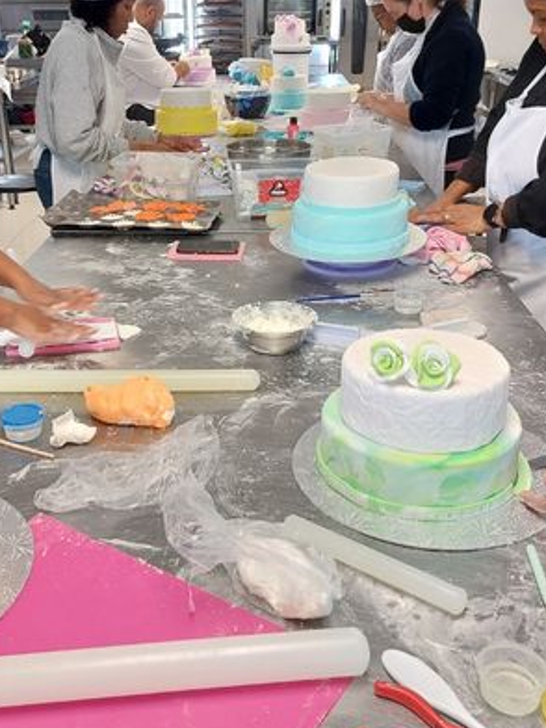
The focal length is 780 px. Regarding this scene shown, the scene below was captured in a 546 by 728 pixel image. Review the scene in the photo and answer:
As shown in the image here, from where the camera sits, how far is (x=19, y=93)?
25.5 feet

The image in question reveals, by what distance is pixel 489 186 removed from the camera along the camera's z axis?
8.11 feet

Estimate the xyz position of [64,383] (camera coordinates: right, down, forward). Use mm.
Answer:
(-396, 37, 1455)

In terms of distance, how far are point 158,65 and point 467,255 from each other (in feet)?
8.78

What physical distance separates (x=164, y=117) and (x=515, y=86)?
1.73 metres

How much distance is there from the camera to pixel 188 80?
4.88m

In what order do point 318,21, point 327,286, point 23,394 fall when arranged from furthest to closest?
point 318,21 → point 327,286 → point 23,394

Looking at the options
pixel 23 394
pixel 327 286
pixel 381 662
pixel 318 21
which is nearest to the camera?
pixel 381 662

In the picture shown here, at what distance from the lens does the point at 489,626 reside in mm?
945

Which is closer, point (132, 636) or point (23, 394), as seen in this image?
point (132, 636)

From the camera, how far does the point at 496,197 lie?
245 cm

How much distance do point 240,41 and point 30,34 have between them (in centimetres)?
364

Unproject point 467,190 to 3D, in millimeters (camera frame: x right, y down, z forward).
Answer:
(657, -591, 2679)

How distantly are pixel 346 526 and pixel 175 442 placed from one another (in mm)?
340

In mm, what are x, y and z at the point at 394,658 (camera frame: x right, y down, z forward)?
(134, 325, 878)

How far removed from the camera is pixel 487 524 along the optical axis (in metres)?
1.10

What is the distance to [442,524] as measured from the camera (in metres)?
1.10

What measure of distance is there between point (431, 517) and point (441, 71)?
9.26 feet

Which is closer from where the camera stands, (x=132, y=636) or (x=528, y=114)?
(x=132, y=636)

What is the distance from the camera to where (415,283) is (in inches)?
80.4

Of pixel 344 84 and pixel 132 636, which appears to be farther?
pixel 344 84

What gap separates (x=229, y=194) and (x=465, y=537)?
212 centimetres

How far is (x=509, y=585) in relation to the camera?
1.01 meters
